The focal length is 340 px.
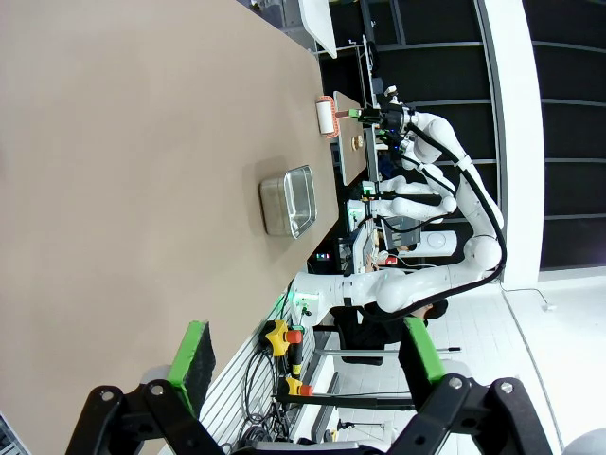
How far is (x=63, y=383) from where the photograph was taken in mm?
220

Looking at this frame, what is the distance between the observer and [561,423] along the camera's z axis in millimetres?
1762

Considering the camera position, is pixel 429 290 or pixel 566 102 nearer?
pixel 429 290

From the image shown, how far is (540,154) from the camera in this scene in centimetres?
354.8

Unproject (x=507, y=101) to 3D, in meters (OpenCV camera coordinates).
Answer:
(2.558, -1.629, 3.523)

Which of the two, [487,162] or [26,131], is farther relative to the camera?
[487,162]

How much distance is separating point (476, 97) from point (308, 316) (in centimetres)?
411.1

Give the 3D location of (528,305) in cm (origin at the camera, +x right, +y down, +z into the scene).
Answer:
(272.3, 87.0, 344.5)

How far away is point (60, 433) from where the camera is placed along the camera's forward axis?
0.661 ft

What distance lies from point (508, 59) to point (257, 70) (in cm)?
426.5

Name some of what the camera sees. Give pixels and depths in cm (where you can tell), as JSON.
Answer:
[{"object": "table", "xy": [141, 141], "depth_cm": 33.6}, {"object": "pan", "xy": [288, 201]}]

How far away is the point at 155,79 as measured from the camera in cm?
35.4

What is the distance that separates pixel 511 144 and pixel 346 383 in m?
3.39

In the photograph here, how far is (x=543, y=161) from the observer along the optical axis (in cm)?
355.7

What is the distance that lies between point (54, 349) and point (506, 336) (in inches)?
150.05

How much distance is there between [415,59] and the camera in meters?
4.05

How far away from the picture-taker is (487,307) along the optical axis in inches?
144.59
